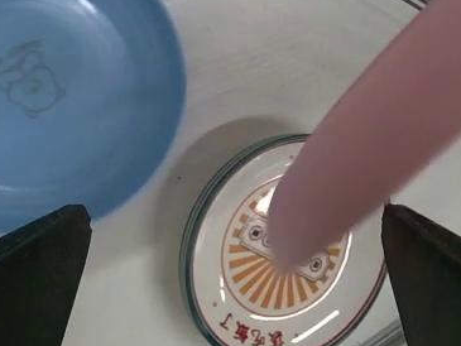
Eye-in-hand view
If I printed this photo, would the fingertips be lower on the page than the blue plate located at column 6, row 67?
Yes.
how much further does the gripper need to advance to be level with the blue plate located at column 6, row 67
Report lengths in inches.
7 in.
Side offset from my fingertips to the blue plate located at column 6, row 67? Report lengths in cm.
Estimate: 15 cm left.
